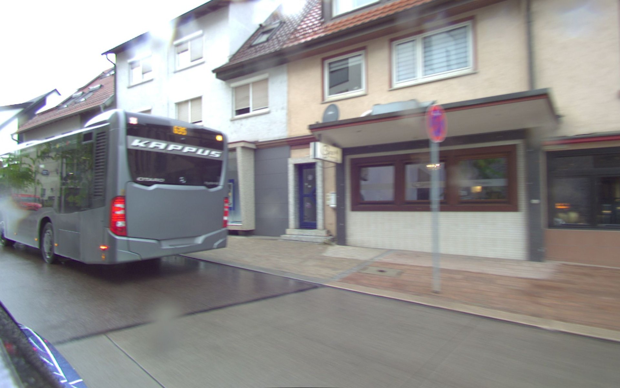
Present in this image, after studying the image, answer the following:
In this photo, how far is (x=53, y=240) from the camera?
6.96m

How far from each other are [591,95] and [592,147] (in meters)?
1.05

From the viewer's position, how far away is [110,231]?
534 cm

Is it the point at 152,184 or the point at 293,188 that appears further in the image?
the point at 293,188

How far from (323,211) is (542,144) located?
18.7 ft

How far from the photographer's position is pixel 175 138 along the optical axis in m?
6.35

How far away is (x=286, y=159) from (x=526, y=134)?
6670 millimetres

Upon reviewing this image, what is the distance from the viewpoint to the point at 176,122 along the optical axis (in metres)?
6.48

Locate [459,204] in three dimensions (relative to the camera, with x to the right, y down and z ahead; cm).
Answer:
(363, 27, 760)

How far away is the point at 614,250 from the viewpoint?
20.8 ft

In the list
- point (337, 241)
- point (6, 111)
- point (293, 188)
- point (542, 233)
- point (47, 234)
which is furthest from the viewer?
point (6, 111)

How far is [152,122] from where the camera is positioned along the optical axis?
19.4 ft

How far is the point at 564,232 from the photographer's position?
265 inches

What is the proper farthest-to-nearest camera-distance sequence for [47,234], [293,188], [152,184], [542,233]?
[293,188] → [47,234] → [542,233] → [152,184]

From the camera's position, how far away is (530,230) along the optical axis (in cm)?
689

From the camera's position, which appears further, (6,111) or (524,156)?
(6,111)

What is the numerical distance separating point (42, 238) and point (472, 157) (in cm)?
1021

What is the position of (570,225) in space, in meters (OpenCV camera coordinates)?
(5.59, 0.67, 6.80)

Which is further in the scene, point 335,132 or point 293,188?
point 293,188

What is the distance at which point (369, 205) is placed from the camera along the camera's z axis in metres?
8.78

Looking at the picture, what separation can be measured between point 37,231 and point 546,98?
11.1 metres

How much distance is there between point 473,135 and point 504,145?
663mm

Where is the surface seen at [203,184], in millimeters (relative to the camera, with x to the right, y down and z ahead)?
(-2153, -166, 6796)
